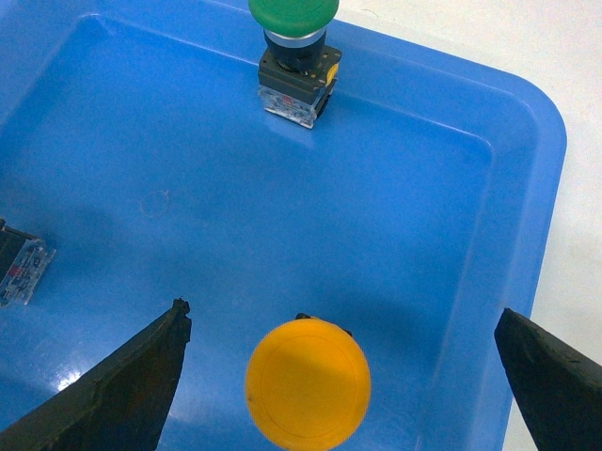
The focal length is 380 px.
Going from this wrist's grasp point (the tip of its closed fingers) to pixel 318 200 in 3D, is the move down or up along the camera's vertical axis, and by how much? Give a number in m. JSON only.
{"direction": "up", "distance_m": 0.042}

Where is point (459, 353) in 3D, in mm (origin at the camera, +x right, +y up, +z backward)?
(69, -54, -170)

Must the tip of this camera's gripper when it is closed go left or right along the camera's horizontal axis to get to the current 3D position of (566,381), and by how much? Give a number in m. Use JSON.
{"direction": "right", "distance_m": 0.044}

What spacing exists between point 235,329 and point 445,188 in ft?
0.445

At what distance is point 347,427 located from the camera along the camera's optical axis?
10.7 centimetres

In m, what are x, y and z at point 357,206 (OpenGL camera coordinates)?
(0.028, 0.016, -0.205)

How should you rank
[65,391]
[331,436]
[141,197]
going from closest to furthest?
[65,391] → [331,436] → [141,197]

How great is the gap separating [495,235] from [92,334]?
0.205 meters

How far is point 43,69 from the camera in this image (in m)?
0.234

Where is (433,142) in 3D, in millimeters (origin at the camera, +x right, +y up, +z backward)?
(73, 54, -216)

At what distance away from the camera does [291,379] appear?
0.111 m

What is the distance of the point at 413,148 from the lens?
0.706 ft

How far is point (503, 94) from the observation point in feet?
0.636

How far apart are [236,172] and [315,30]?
0.290ft

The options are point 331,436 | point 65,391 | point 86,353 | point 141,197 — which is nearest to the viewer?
point 65,391

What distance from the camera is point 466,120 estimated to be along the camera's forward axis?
0.694 feet

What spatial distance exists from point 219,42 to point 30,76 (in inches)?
4.65

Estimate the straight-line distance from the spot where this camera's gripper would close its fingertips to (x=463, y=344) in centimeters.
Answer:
9.8

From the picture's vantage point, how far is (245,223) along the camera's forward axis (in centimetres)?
20.3

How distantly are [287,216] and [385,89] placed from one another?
93mm

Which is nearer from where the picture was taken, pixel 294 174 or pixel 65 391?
pixel 65 391

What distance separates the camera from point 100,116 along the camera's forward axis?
0.225 m

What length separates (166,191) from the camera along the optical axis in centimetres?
20.9

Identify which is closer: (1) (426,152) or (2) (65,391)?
(2) (65,391)

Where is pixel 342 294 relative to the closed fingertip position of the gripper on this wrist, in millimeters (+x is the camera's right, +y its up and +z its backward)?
(9, -8, -90)

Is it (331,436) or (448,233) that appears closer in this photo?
(331,436)

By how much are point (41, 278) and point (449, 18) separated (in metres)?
0.291
